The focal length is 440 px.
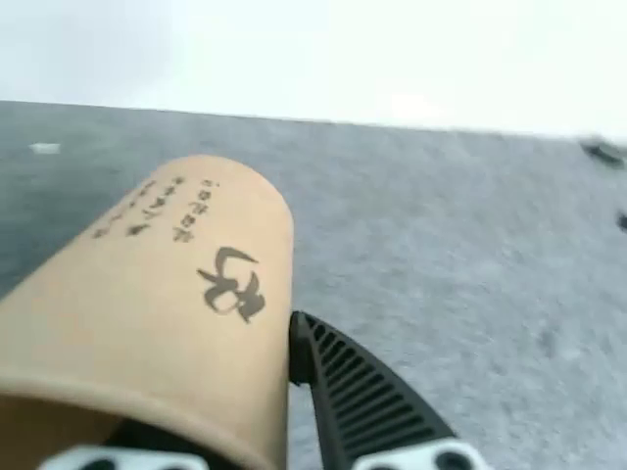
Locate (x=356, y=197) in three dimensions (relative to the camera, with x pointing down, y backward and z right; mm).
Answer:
(-34, -394, 28)

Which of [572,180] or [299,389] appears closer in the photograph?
[299,389]

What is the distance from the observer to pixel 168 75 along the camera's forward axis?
360 mm

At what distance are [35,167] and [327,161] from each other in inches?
9.60

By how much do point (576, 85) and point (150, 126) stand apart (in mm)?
369

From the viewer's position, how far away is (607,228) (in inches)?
16.38

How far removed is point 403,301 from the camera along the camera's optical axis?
14.22 inches

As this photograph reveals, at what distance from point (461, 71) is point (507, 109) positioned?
71 millimetres

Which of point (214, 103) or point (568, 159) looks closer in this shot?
point (214, 103)

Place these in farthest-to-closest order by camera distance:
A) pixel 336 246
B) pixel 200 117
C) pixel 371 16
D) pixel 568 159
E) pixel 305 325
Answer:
pixel 568 159 > pixel 200 117 > pixel 336 246 > pixel 371 16 > pixel 305 325

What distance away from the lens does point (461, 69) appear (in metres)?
0.36

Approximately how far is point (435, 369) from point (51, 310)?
12.05 inches

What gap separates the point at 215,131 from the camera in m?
0.40

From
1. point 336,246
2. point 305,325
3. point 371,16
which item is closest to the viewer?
point 305,325

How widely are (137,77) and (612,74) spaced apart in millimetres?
391

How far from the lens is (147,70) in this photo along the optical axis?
1.162 ft

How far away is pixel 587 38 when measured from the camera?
332 millimetres

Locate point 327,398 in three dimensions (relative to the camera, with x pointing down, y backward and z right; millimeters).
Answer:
(35, -94, 1)

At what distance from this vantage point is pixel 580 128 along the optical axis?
427 millimetres

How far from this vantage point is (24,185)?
35.7cm

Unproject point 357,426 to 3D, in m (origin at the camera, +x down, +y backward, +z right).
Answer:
(0.037, -0.086, 0.006)
